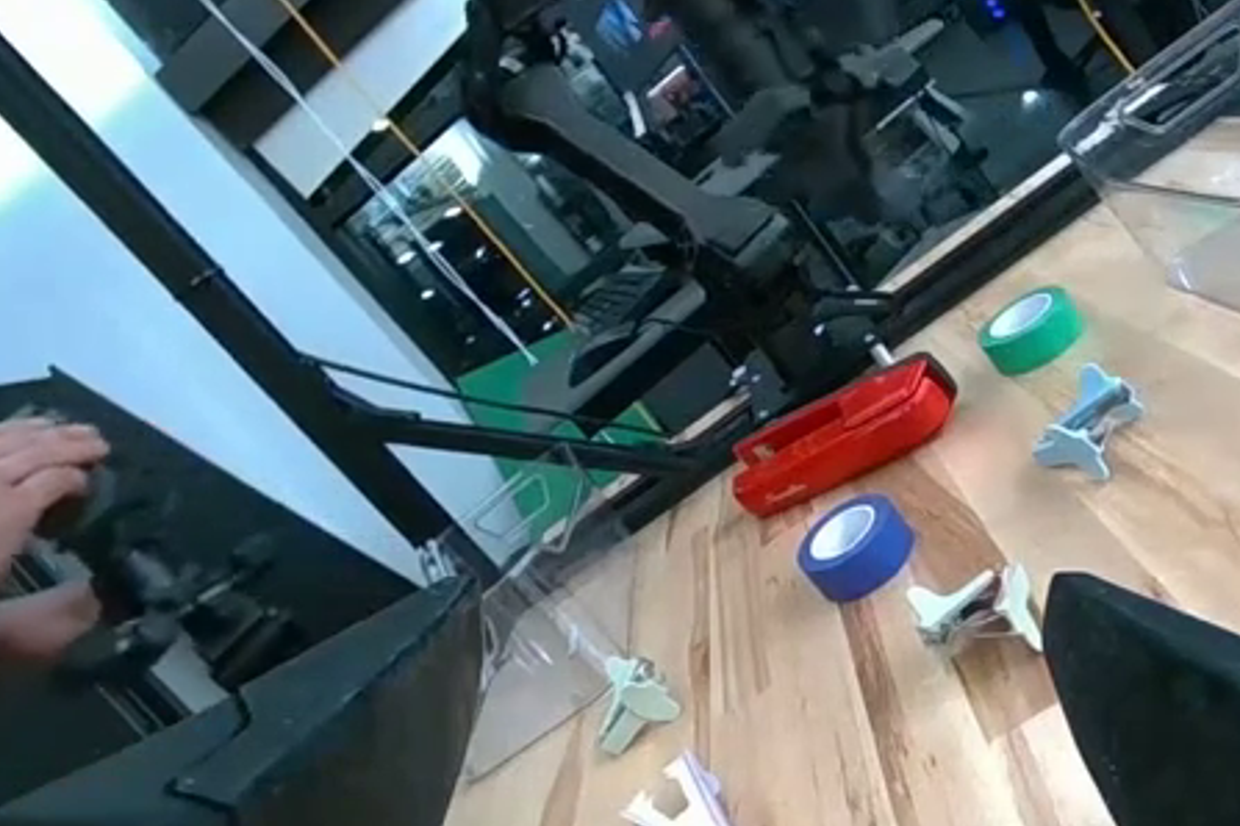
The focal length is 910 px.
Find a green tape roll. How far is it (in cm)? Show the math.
Position in the image: (1030, 331)
Endpoints: (990, 360), (1071, 306)
Size in pixels = sqrt((1071 - 990)**2 + (360 - 306)**2) = 97 px
Real size ~ 5.7 cm
Depth = focal length * real size / size in pixels = 910 * 5.7 / 97 = 53.5 cm
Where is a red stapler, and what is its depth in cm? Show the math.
Position in the image: (877, 417)
Endpoints: (733, 491), (951, 382)
Size in pixels = sqrt((951 - 733)**2 + (491 - 382)**2) = 244 px
Real size ~ 16.9 cm
Depth = focal length * real size / size in pixels = 910 * 16.9 / 244 = 63.0 cm
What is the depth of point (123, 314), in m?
3.094
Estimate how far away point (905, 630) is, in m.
0.436
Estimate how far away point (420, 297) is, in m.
3.607
